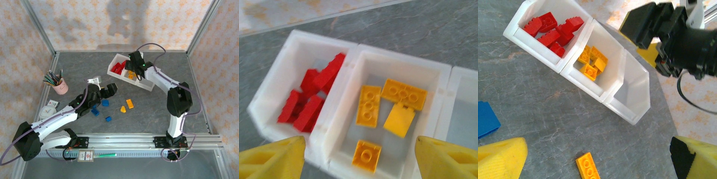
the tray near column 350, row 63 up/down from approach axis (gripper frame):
up 16 mm
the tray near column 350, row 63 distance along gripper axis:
123 mm
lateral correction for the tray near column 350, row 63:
left
